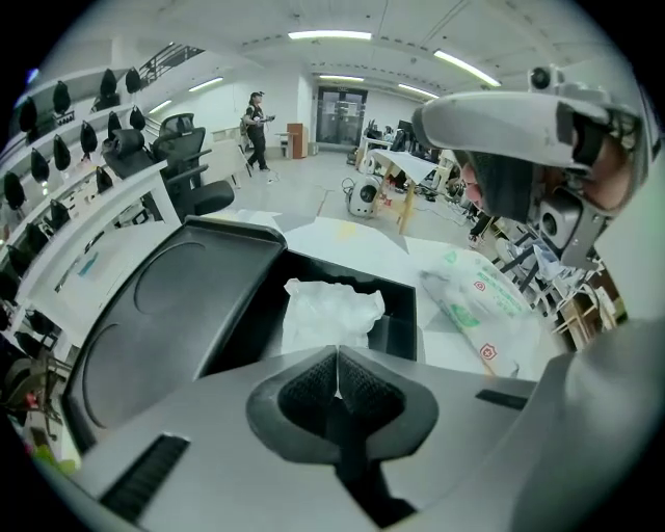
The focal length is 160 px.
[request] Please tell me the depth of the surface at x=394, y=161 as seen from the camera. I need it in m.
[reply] The range from the camera to the surface at x=394, y=161 is 0.861 m.
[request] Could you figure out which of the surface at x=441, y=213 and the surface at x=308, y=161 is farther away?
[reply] Comparing the surface at x=308, y=161 and the surface at x=441, y=213, the more distant object is the surface at x=308, y=161.
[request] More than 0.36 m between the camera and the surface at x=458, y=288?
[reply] nope
